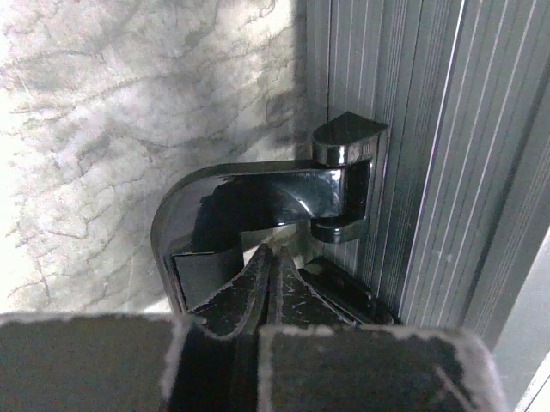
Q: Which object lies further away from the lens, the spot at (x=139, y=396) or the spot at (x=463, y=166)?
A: The spot at (x=463, y=166).
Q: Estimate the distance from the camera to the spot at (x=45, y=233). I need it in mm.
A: 103 mm.
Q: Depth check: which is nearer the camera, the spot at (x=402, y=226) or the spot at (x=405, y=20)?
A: The spot at (x=405, y=20).
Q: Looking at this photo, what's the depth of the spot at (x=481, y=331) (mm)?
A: 100 mm.
